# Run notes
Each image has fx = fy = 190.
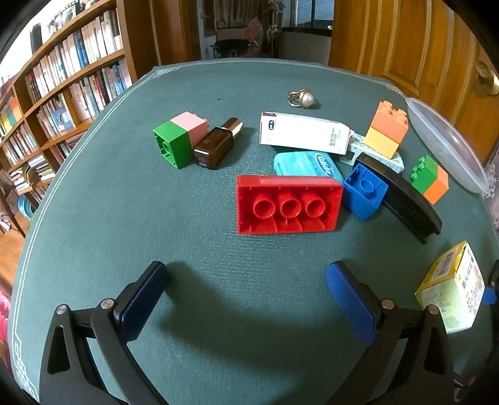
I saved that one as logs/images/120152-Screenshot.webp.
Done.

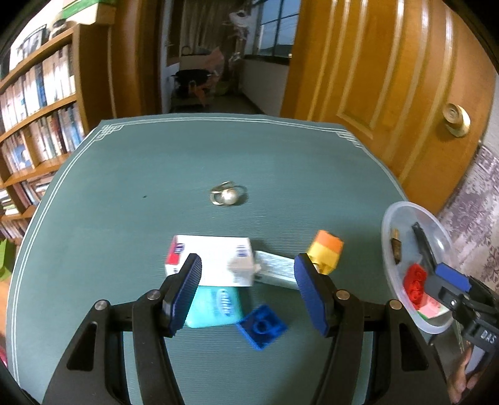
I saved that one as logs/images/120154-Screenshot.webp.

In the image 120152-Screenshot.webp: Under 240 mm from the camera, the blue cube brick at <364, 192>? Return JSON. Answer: {"estimate": true}
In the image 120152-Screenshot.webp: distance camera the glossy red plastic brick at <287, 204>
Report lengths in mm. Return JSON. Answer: {"estimate_mm": 111}
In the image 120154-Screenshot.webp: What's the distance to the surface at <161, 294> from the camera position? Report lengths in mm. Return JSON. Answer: {"estimate_mm": 72}
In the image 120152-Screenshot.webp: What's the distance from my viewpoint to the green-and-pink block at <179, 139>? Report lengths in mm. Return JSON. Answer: {"estimate_mm": 139}
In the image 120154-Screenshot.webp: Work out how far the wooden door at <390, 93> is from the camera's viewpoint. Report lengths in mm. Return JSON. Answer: {"estimate_mm": 342}
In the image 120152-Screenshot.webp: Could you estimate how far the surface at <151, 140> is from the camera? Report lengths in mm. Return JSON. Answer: {"estimate_mm": 188}
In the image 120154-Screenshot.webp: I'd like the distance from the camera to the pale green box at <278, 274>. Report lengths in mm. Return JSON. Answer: {"estimate_mm": 168}
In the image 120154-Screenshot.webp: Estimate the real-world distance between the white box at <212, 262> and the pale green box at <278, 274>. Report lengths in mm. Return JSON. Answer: {"estimate_mm": 61}
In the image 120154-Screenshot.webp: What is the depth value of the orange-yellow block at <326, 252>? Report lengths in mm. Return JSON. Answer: {"estimate_mm": 181}
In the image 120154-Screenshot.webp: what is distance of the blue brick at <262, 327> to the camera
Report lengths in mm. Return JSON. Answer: {"estimate_mm": 137}
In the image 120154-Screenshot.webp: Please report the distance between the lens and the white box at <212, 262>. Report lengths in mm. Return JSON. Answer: {"estimate_mm": 156}
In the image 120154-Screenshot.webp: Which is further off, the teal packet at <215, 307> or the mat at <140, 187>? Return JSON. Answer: {"estimate": "mat"}
